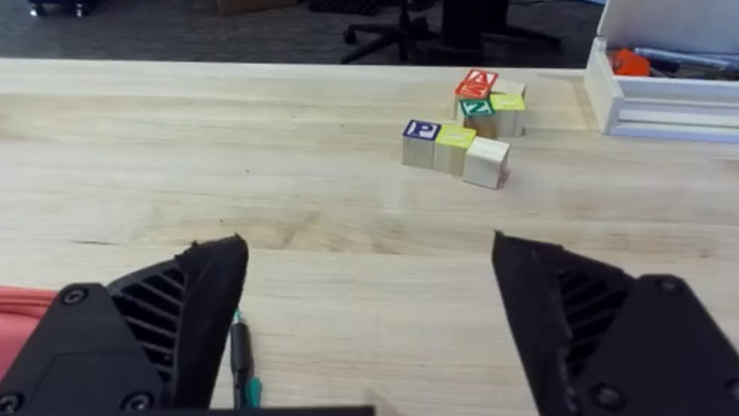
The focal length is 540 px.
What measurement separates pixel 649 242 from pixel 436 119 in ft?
0.760

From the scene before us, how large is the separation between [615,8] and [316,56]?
7.750ft

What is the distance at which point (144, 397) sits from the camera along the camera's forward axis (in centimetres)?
10.9

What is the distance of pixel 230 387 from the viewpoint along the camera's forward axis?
32.0cm

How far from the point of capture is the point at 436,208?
1.450ft

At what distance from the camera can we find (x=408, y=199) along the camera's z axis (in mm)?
451

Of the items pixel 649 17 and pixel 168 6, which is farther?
pixel 168 6

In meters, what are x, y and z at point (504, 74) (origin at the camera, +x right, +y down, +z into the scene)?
(0.154, -0.153, 0.622)

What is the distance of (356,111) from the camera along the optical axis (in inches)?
22.09

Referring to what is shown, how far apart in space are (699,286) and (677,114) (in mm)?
222

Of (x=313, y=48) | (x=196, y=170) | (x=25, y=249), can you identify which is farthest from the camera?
(x=313, y=48)

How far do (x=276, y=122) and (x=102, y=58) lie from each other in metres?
2.693

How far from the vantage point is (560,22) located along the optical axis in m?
2.969

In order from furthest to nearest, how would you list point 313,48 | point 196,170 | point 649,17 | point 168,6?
point 168,6, point 313,48, point 649,17, point 196,170

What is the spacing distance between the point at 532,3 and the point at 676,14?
9.561 ft

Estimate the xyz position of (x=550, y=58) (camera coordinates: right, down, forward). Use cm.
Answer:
(87.6, -72.8, 263.3)

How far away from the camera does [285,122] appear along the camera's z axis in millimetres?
546

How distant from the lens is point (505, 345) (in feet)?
1.117

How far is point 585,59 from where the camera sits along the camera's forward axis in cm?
262.5

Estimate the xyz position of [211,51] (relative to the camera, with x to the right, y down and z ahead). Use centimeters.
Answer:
(-83.7, -83.0, 285.2)

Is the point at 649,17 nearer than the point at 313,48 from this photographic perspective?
Yes

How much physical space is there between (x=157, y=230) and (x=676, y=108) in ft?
1.601

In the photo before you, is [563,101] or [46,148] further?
[563,101]
